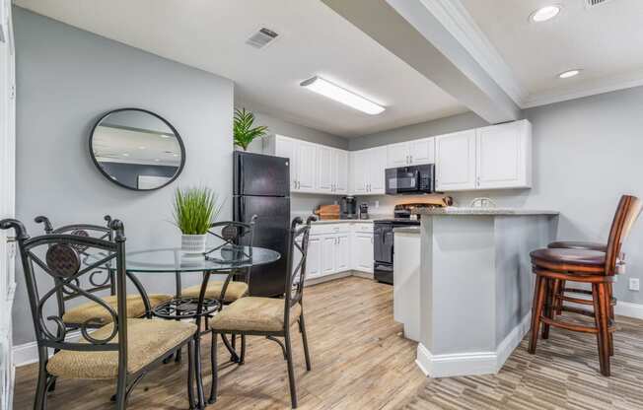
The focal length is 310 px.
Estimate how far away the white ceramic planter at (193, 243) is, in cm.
195.0
